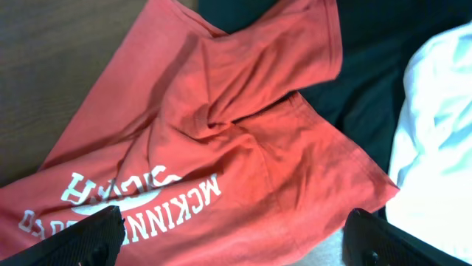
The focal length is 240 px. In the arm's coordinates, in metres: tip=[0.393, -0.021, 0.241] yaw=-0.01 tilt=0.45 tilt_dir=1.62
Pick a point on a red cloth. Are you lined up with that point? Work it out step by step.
Red cloth: pixel (234, 178)
Spot straight below the gripper: (239, 162)
Gap right in the image ≈ -0.007 m
Gap up in the image ≈ -0.022 m
Image right, in the arm's axes = (cos(yaw), sin(yaw)) = (cos(-0.01), sin(-0.01)) = (1.000, -0.010)
Image up, in the arm's axes = (-sin(yaw), cos(yaw)) = (0.010, 1.000)
Move = gap right · image right + gap up · image up = -0.007 · (1.000, -0.010) + (-0.022) · (0.010, 1.000) = (-0.007, -0.022) m
Goal = tip + move = (0.393, -0.021) + (-0.007, -0.022) = (0.386, -0.043) m
Distance to move = √((-0.007)² + (-0.022)²) = 0.023 m
Lined up (within 0.02 m)? 0.023 ≥ 0.02, so no
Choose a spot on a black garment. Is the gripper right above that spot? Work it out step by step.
Black garment: pixel (387, 26)
Spot straight below the gripper: (239, 162)
Gap right in the image ≈ 0.184 m
Gap up in the image ≈ 0.172 m
Image right, in the arm's axes = (cos(yaw), sin(yaw)) = (cos(-0.01), sin(-0.01)) = (1.000, -0.010)
Image up, in the arm's axes = (-sin(yaw), cos(yaw)) = (0.010, 1.000)
Move = gap right · image right + gap up · image up = 0.184 · (1.000, -0.010) + 0.172 · (0.010, 1.000) = (0.186, 0.170) m
Goal = tip + move = (0.393, -0.021) + (0.186, 0.170) = (0.579, 0.149) m
Distance to move = √(0.186² + 0.170²) = 0.252 m
Lined up (within 0.02 m)? 0.252 ≥ 0.02, so no
